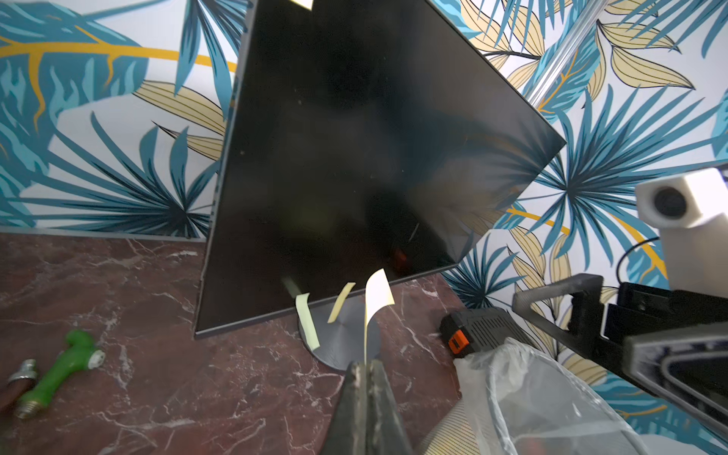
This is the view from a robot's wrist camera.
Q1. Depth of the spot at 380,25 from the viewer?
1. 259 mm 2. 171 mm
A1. 2.

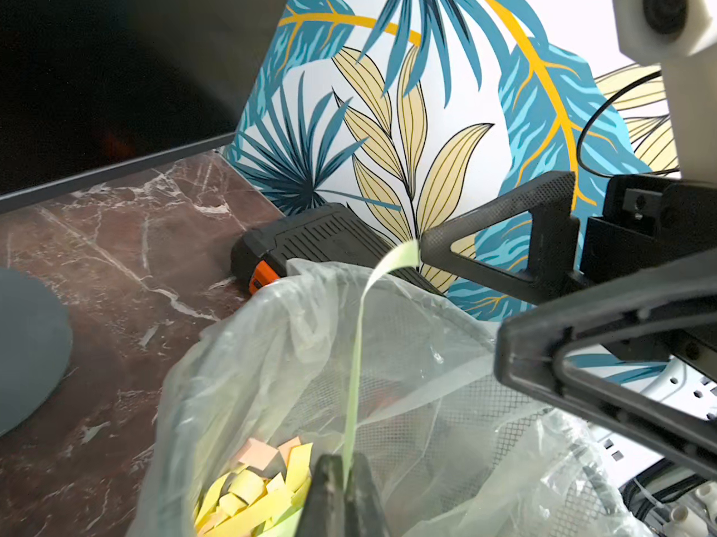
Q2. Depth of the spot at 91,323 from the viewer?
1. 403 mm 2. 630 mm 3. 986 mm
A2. 1.

